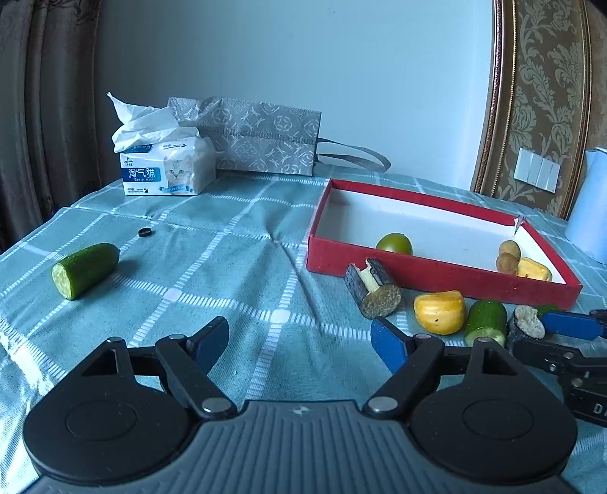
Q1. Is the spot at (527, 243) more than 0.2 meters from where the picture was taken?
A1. Yes.

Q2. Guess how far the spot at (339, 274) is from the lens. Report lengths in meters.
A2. About 0.242 meters.

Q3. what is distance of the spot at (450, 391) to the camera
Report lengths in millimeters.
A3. About 59 millimeters.

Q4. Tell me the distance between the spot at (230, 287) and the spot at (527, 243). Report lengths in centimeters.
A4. About 41.0 centimeters.

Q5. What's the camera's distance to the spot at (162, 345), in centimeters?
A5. About 8.9 centimeters.

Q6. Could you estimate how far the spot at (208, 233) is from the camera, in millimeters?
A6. About 289 millimeters.

